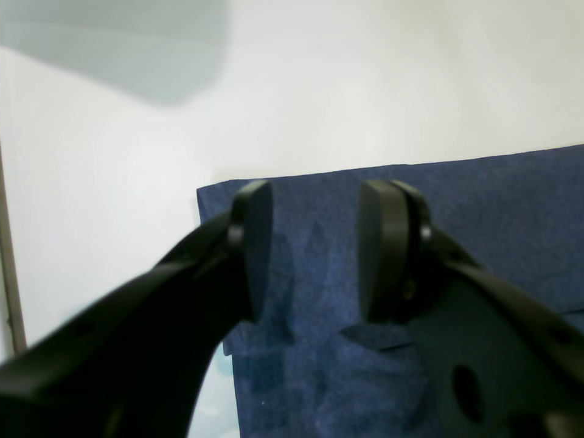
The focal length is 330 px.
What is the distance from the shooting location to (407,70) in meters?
0.23

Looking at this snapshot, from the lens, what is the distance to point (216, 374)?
0.21 meters

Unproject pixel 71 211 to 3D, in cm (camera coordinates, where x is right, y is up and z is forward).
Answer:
(-12.8, 0.4, 20.8)

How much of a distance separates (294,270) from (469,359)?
0.483ft

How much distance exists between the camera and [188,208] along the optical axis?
21.3cm

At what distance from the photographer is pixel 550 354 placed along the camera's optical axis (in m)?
0.05

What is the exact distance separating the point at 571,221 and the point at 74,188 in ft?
1.11

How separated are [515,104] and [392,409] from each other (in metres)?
0.23

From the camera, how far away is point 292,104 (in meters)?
0.22

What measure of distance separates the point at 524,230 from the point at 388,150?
0.386 ft

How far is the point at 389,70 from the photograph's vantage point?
0.740 feet

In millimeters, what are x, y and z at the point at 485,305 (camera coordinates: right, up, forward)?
(39, -18, 63)

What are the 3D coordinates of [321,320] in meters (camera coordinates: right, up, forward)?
(0.019, -0.064, 0.207)

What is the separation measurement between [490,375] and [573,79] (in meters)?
0.29

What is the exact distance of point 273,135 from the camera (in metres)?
0.22

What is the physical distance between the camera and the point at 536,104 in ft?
0.76

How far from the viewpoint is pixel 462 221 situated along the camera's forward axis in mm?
220
